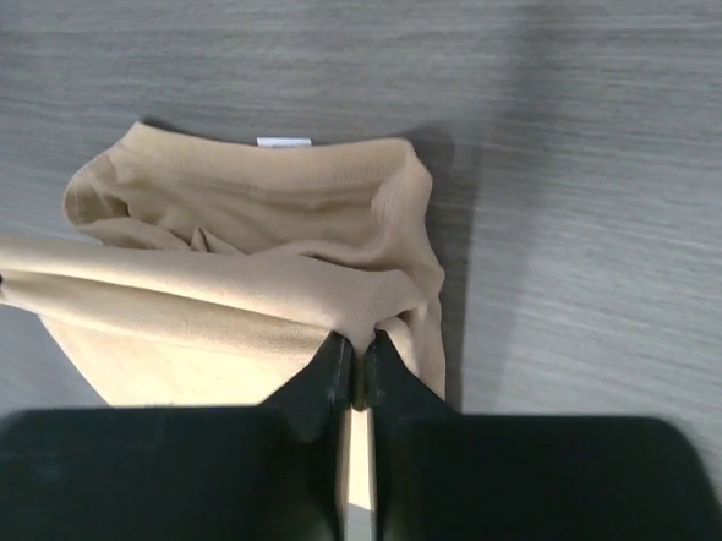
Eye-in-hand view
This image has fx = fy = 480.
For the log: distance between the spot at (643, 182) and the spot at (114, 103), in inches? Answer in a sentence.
The segment joining the spot at (643, 182) and the spot at (114, 103) has a length of 10.1 in.
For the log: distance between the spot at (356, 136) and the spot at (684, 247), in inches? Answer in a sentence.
The segment joining the spot at (356, 136) and the spot at (684, 247) has a length of 5.1 in.
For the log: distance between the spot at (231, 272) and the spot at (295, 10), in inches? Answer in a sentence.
The segment joining the spot at (231, 272) and the spot at (295, 10) has a length of 4.2 in.
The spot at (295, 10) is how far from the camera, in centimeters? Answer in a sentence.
Measured from the camera, the spot at (295, 10) is 18.9 cm away.
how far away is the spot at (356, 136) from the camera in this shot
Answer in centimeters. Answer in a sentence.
In camera coordinates, the spot at (356, 136) has a depth of 20.1 cm.
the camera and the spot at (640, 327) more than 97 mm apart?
Yes
